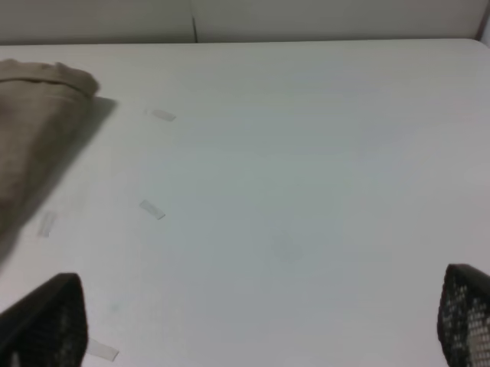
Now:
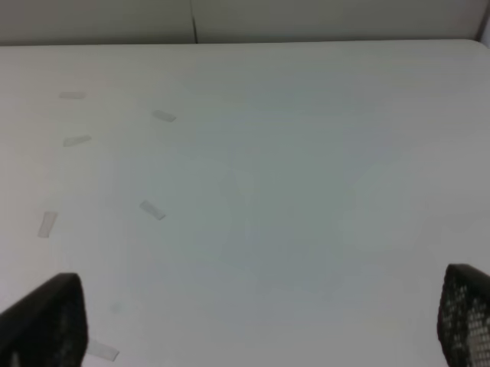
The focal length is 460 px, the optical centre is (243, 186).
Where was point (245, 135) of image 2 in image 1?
[245, 135]
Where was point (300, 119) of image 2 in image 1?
[300, 119]
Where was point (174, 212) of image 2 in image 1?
[174, 212]
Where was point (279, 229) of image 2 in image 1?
[279, 229]
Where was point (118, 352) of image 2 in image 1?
[117, 352]
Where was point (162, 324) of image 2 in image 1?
[162, 324]
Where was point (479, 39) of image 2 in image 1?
[479, 38]
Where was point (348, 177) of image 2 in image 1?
[348, 176]
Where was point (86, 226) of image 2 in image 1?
[86, 226]
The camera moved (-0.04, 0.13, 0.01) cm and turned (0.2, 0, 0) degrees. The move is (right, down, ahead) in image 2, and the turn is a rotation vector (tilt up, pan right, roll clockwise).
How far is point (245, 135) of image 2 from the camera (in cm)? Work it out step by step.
In image 1: (245, 135)
Lens distortion: small
Without the rotation = (245, 135) rotated by (-0.2, 0, 0) degrees = (245, 137)
Shift in y = 137 - 135 = 2 px, too small to triangulate
Estimated depth ≈ 50.8 cm
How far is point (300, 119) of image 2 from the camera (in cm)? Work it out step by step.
In image 1: (300, 119)
Lens distortion: small
Without the rotation = (300, 119) rotated by (-0.2, 0, 0) degrees = (300, 121)
Shift in y = 121 - 119 = 2 px, too small to triangulate
Estimated depth ≈ 52.9 cm
